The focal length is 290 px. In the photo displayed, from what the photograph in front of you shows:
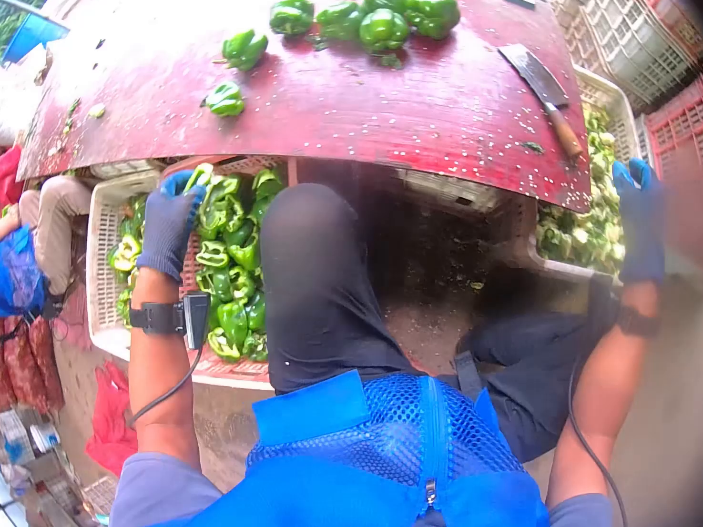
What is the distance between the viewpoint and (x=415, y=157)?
1.370 feet

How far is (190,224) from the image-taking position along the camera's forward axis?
1.011ft

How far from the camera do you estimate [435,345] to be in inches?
29.12

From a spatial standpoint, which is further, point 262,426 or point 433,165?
point 433,165

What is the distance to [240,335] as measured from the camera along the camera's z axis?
64.9cm

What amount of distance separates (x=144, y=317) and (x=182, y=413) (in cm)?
12.8

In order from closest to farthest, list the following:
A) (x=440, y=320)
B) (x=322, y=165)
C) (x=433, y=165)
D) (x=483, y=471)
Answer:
(x=483, y=471) → (x=433, y=165) → (x=322, y=165) → (x=440, y=320)

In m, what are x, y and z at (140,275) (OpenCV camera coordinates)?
(-0.236, 0.012, 0.269)

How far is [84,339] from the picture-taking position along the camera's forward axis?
958 mm

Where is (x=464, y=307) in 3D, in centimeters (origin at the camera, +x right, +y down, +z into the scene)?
(30.1, 11.3, 73.4)

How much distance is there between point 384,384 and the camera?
318 mm

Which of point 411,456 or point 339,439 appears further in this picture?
point 339,439

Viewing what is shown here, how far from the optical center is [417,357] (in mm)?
736

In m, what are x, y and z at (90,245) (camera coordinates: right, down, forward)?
(-0.795, -0.064, 0.633)

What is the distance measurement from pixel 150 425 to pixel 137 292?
158 millimetres

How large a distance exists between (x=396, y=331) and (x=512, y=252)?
1.161 ft

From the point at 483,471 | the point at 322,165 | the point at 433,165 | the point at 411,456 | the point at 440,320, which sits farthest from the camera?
the point at 440,320

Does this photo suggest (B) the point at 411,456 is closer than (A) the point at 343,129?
Yes

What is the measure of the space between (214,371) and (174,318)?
37.0 centimetres

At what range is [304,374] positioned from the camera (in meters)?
0.347

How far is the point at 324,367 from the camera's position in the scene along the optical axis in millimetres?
342

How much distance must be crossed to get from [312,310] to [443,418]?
0.608ft

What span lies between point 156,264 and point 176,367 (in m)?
0.127
